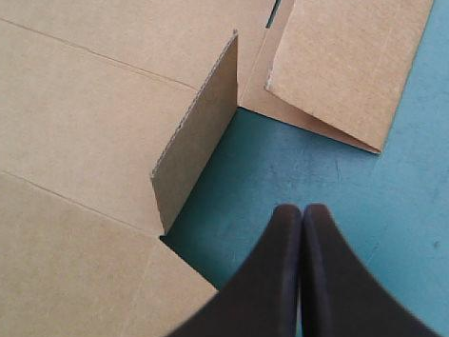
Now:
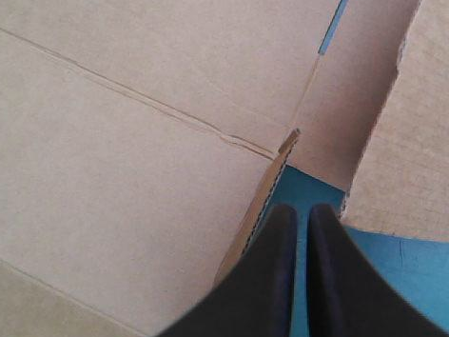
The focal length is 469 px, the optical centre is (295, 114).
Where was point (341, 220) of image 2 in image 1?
[268, 87]
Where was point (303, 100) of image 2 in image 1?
[256, 61]
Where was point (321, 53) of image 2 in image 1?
[267, 27]
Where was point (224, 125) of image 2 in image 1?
[196, 83]
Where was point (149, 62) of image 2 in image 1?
[141, 44]
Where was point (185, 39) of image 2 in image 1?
[168, 26]
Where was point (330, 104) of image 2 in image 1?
hidden
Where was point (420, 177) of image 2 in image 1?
[328, 74]
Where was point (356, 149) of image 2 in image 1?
hidden
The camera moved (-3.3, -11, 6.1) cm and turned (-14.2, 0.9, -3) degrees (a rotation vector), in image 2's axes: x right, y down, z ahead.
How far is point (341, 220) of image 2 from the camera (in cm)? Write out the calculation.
In image 1: (268, 87)
Lens distortion: small
Corrected for the turn = (268, 87) rotated by (14.2, -0.9, 3) degrees = (264, -36)
Shift in y = -36 - 220 = -256 px
Pixels from centre = -36 - 114 = -150 px
Depth = (focal length · move down - pixels from centre · move ahead) / shift = (469 · (-11) - (-150) · 6.1) / (-256) = (-5159 - (-915)) / (-256) = -4244 / (-256) = 16.6 cm
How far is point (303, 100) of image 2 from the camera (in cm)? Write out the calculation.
In image 1: (256, 61)
Lens distortion: small
Corrected for the turn = (256, 61) rotated by (14.2, -0.9, 3) degrees = (252, -65)
Shift in y = -65 - 100 = -165 px
Pixels from centre = -65 - 114 = -179 px
Depth = (focal length · move down - pixels from centre · move ahead) / shift = (469 · (-11) - (-179) · 6.1) / (-165) = (-5159 - (-1091.9)) / (-165) = -4067.1 / (-165) = 24.6 cm
